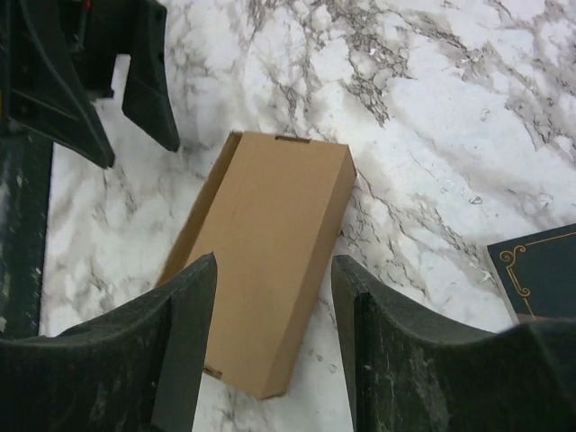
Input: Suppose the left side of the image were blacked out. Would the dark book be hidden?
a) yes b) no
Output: b
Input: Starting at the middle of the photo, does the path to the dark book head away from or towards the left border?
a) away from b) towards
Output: a
